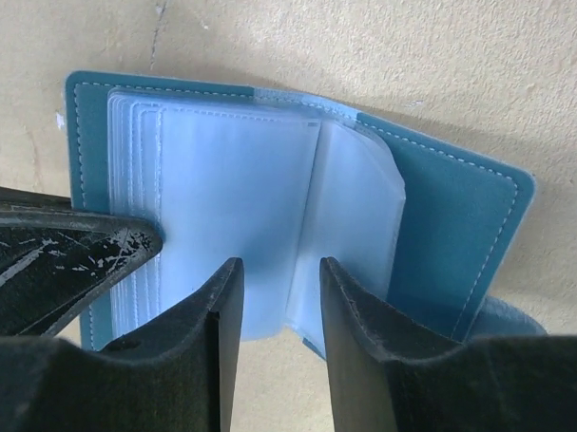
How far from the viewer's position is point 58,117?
19.5cm

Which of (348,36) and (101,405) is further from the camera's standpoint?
(348,36)

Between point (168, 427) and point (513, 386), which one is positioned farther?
point (168, 427)

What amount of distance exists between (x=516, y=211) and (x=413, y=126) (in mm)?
43

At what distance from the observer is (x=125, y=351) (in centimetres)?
6.8

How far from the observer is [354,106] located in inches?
5.71

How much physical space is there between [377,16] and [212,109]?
60 mm

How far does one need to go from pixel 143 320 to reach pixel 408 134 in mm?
119

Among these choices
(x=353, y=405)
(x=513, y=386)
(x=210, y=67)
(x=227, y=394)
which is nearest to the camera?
(x=513, y=386)

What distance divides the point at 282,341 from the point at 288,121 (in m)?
0.111

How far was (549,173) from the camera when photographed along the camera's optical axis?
0.431 ft

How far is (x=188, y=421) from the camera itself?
0.070 m

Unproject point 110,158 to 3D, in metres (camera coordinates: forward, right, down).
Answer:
(0.131, -0.057, -0.019)

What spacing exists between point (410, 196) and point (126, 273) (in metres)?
0.100

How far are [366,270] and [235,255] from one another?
0.156 ft

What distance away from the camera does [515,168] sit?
0.128m

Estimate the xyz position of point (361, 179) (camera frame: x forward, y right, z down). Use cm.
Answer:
(13.9, 2.4, -1.2)

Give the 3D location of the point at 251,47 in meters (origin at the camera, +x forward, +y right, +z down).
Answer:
(0.150, -0.014, -0.061)

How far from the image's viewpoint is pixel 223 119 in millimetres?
132

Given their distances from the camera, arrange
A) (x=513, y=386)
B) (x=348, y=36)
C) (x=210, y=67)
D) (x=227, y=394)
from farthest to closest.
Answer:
(x=210, y=67)
(x=348, y=36)
(x=227, y=394)
(x=513, y=386)

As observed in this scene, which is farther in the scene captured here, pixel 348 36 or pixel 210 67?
pixel 210 67

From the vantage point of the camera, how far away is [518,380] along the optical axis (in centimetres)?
3.2

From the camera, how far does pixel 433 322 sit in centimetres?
15.3
